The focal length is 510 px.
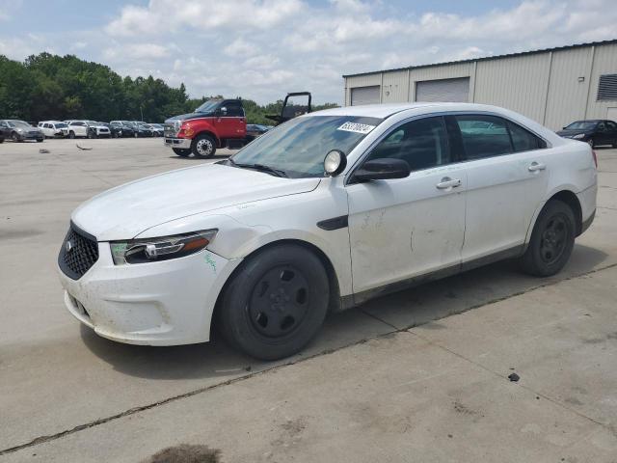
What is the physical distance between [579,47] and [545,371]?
105 ft

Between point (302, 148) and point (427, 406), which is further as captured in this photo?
point (302, 148)

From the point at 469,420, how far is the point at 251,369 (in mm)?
1287

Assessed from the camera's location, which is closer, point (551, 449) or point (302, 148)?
point (551, 449)

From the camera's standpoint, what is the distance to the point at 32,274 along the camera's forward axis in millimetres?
5023

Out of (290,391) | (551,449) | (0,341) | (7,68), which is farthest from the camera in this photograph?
(7,68)

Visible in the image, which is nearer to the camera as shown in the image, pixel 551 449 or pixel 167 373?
pixel 551 449

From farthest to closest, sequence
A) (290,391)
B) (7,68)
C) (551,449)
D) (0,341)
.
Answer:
1. (7,68)
2. (0,341)
3. (290,391)
4. (551,449)

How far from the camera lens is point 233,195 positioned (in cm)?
314

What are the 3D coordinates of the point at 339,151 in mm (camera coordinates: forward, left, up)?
(3268, -201, 511)

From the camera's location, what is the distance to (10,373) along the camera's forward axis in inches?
122

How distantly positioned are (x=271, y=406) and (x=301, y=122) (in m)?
2.48

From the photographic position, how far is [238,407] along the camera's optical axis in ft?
8.95

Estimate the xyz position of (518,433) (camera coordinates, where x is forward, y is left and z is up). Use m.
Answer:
(2.48, -1.02, -0.99)

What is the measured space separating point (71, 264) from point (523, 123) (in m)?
3.80

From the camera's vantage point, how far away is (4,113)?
66.1 m

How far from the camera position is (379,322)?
3.82 metres

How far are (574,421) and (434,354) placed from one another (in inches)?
36.0

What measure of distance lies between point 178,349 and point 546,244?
11.0ft

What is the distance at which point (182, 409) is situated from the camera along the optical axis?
8.93ft

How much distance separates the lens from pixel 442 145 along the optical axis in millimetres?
3930

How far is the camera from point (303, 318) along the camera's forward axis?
10.7 ft

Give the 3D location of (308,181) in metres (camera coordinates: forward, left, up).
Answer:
(3.33, 0.00, 0.32)
